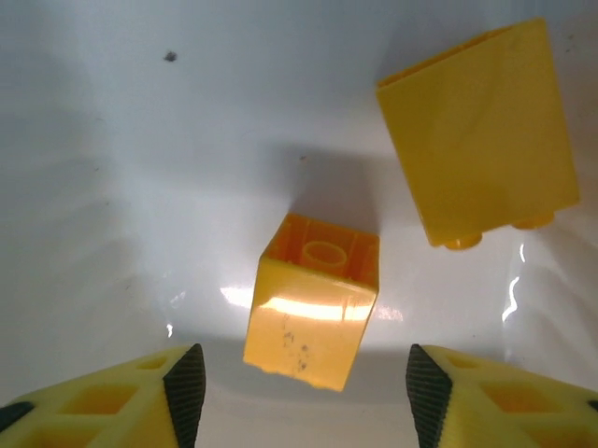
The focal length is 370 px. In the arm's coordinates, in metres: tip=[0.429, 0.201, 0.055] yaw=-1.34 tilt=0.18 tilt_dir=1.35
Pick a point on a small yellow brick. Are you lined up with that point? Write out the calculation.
Small yellow brick: pixel (310, 299)
Going straight down, the gripper lands at: (308, 350)
Gap right in the image ≈ 0.001 m
Gap up in the image ≈ 0.016 m
Image right, in the arm's axes = (cos(yaw), sin(yaw)) = (cos(-1.34), sin(-1.34)) = (0.229, -0.973)
Image up, in the arm's axes = (-sin(yaw), cos(yaw)) = (0.973, 0.229)
Move = gap right · image right + gap up · image up = 0.001 · (0.229, -0.973) + 0.016 · (0.973, 0.229) = (0.016, 0.003) m
Target = tip + move = (0.429, 0.201) + (0.016, 0.003) = (0.445, 0.204) m
Distance to move = √(0.016² + 0.003²) = 0.016 m
Lined up (within 0.02 m)? 0.016 < 0.02, so yes
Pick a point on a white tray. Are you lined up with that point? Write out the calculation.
White tray: pixel (141, 140)
Going straight down, the gripper lands at: (308, 350)
Gap right in the image ≈ -0.060 m
Gap up in the image ≈ 0.049 m
Image right, in the arm's axes = (cos(yaw), sin(yaw)) = (cos(-1.34), sin(-1.34)) = (0.229, -0.973)
Image up, in the arm's axes = (-sin(yaw), cos(yaw)) = (0.973, 0.229)
Move = gap right · image right + gap up · image up = -0.060 · (0.229, -0.973) + 0.049 · (0.973, 0.229) = (0.034, 0.070) m
Target = tip + move = (0.429, 0.201) + (0.034, 0.070) = (0.463, 0.271) m
Distance to move = √(0.034² + 0.070²) = 0.078 m
Lined up (within 0.02 m)? 0.078 ≥ 0.02, so no
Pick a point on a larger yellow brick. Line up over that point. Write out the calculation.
Larger yellow brick: pixel (476, 135)
Going straight down, the gripper lands at: (308, 350)
Gap right in the image ≈ 0.035 m
Gap up in the image ≈ 0.056 m
Image right, in the arm's axes = (cos(yaw), sin(yaw)) = (cos(-1.34), sin(-1.34)) = (0.229, -0.973)
Image up, in the arm's axes = (-sin(yaw), cos(yaw)) = (0.973, 0.229)
Move = gap right · image right + gap up · image up = 0.035 · (0.229, -0.973) + 0.056 · (0.973, 0.229) = (0.063, -0.021) m
Target = tip + move = (0.429, 0.201) + (0.063, -0.021) = (0.492, 0.180) m
Distance to move = √(0.063² + (-0.021)²) = 0.066 m
Lined up already (within 0.02 m)? 0.066 ≥ 0.02, so no
